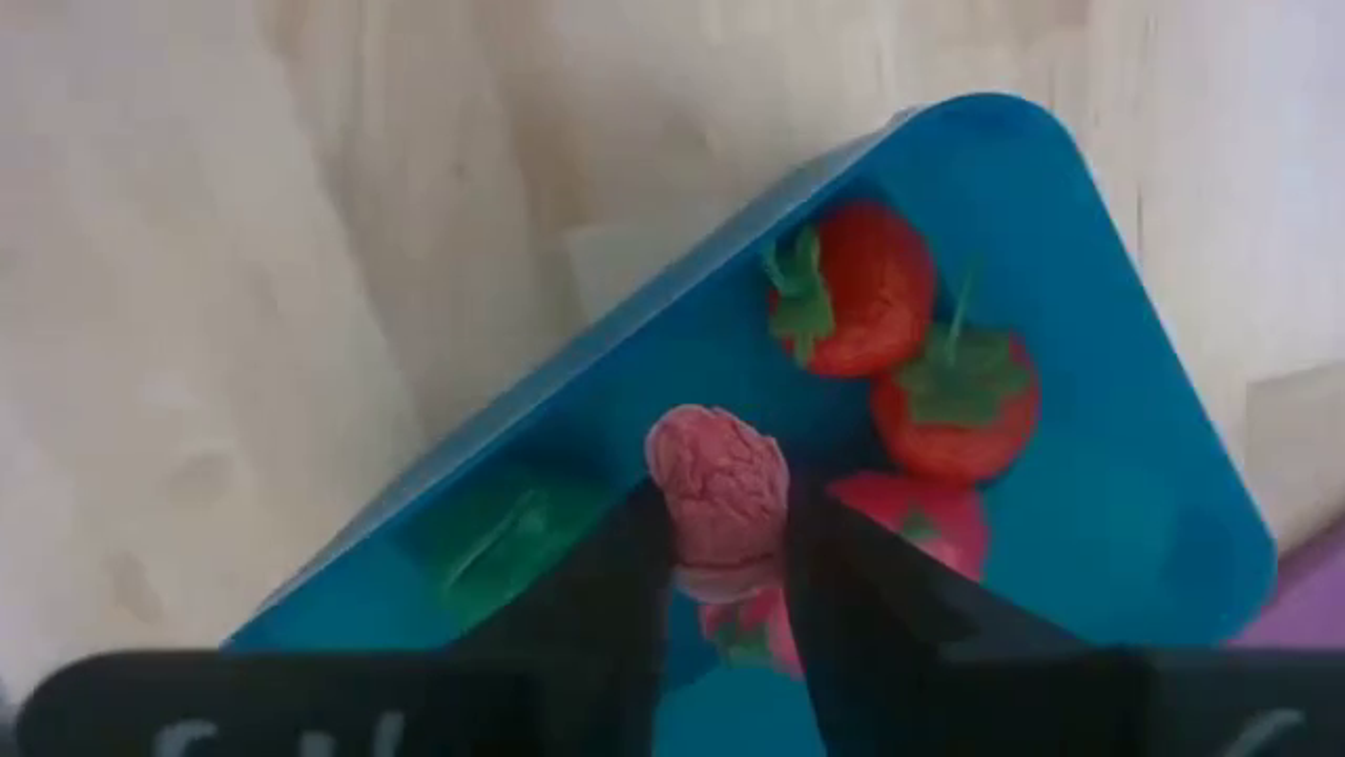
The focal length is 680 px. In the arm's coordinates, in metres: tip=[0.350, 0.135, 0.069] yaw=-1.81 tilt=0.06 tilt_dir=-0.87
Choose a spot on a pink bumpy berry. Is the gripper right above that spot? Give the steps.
Pink bumpy berry: at (717, 484)
Spot straight below the gripper: (731, 497)
Offset right in the picture ≈ -0.004 m
Offset up in the picture ≈ 0.007 m
Picture right, in the arm's axes = (cos(yaw), sin(yaw)) = (cos(-1.81), sin(-1.81)) = (-0.237, -0.972)
Picture up, in the arm's axes = (-sin(yaw), cos(yaw)) = (0.972, -0.237)
Move = offset right × picture right + offset up × picture up = -0.004 × (-0.237, -0.972) + 0.007 × (0.972, -0.237) = (0.008, 0.002) m
New position = tip + move = (0.350, 0.135) + (0.008, 0.002) = (0.358, 0.137) m
Distance to move = √(0.008² + 0.002²) = 0.008 m
Lined up (within 0.02 m)? 0.008 < 0.02, so yes
